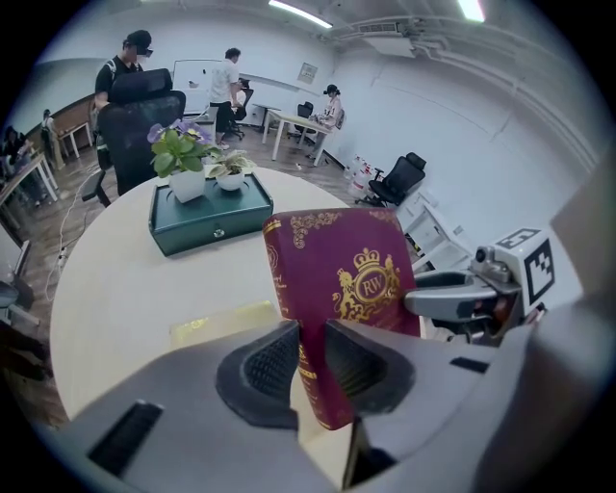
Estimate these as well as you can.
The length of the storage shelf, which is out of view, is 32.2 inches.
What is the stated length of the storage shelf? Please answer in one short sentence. The stated length of the storage shelf is 32.2 inches.
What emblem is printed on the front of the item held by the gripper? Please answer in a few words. A gold crowned crest with lions
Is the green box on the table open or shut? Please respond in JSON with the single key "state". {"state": "shut"}
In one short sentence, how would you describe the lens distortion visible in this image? The image shows strong fisheye distortion, with straight lines bowed and the corners darkened.
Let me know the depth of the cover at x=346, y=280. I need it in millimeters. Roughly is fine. 116 mm
